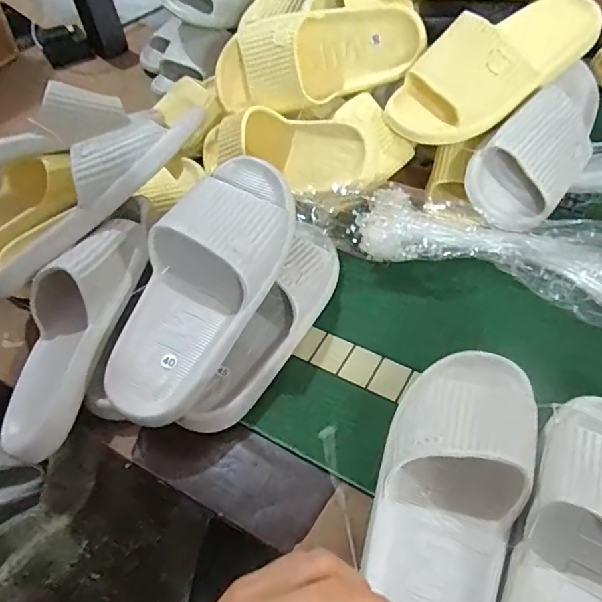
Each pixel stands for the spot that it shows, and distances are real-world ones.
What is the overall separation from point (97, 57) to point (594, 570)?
3.522 feet

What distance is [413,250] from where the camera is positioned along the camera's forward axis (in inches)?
20.44

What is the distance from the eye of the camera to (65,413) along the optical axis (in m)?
0.436

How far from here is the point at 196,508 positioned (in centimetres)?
76.3

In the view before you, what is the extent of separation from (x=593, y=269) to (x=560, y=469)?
22.2cm

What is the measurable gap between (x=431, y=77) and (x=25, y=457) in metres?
0.546

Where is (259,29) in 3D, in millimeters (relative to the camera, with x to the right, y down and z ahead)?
(-47, -312, 599)

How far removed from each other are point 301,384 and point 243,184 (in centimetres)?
20.4

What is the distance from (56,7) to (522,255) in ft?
3.494

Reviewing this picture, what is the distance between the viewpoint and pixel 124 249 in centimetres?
48.3

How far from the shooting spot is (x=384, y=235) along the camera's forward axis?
1.702 ft

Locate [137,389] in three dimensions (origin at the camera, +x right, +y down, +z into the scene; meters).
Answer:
(-0.133, 0.073, 0.417)

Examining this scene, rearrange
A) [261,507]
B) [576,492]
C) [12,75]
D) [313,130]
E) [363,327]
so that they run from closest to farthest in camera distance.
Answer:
[576,492] < [261,507] < [363,327] < [313,130] < [12,75]

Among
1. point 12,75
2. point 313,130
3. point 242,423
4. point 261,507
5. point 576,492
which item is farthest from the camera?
point 12,75

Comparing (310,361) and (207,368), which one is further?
(310,361)

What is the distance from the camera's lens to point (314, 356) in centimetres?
49.1

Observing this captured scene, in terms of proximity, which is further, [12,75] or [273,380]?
[12,75]

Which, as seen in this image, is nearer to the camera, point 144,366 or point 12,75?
point 144,366

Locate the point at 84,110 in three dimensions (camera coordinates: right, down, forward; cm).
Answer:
(-26.1, -23.0, 63.5)

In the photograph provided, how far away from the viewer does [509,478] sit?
38.8 cm

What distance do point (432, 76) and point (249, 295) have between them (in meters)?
0.328

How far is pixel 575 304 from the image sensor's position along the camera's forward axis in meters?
0.486

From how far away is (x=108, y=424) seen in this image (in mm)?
455
